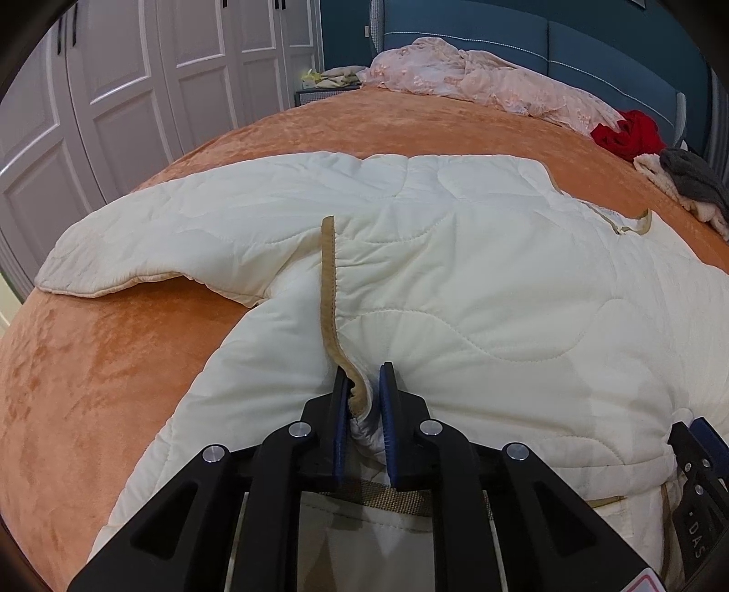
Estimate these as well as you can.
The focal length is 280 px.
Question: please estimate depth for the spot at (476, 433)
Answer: 90 mm, roughly.

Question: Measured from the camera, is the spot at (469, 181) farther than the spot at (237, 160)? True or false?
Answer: False

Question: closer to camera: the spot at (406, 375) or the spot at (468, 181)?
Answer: That would be the spot at (406, 375).

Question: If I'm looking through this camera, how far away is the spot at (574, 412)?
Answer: Its depth is about 86 mm.

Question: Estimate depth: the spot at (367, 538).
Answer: Its depth is about 71 mm.

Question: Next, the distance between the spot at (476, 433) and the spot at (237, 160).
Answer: My estimate is 385 mm.

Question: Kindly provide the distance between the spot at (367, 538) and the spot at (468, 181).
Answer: ~248 mm

